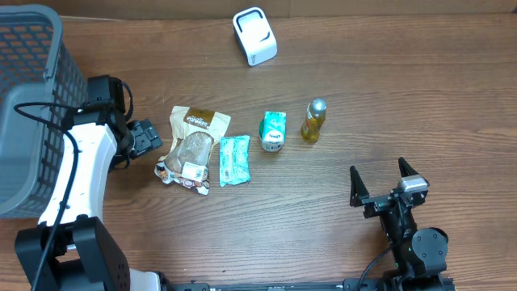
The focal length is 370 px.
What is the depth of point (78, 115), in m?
0.567
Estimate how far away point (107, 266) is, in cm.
42.9
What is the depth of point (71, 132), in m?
0.540
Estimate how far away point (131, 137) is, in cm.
69.9
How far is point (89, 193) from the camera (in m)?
0.463
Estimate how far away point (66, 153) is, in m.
0.511
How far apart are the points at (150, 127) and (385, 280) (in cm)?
56.4
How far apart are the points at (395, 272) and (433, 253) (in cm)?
13.9
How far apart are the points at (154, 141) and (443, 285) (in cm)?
60.8
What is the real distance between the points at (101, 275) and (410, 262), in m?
0.490
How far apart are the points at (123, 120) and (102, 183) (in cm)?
14.6
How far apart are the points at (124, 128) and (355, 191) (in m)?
0.455
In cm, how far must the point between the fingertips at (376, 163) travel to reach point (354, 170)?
5.3
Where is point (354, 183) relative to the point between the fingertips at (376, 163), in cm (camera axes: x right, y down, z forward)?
-4.8, 3.9, -0.7
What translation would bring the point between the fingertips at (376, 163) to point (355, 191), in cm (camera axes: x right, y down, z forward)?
-4.6, 5.5, -0.7
